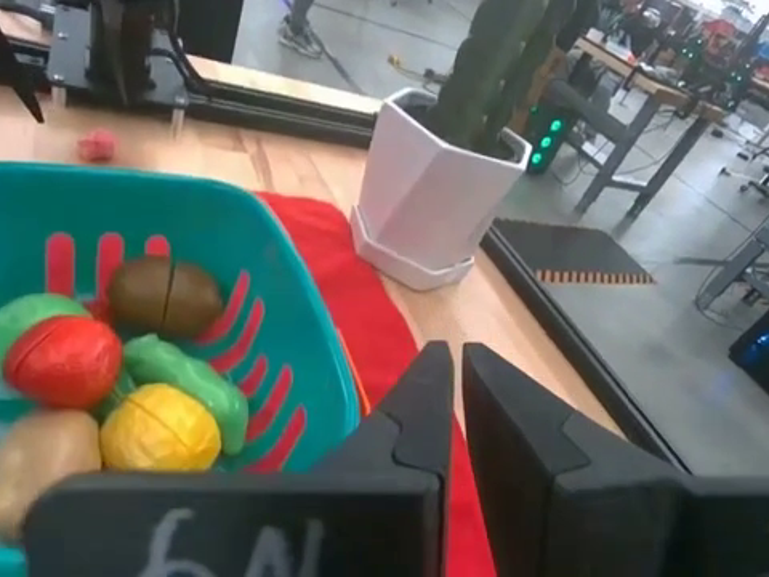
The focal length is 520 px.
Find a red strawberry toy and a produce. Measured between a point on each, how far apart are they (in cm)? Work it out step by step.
Red strawberry toy: pixel (64, 358), depth ≈ 23.2 cm
Produce: pixel (47, 451), depth ≈ 22.0 cm
Difference in the image plane ≈ 3.8 cm
Depth difference = 23.2 - 22.0 = 1.2 cm
Straight-line distance = sqrt(difference in the image plane^2 + depth difference^2) = sqrt(3.8^2 + 1.2^2) = 4.0 cm
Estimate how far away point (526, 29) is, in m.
0.391
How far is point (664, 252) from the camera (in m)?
3.691
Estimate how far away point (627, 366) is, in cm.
243.9
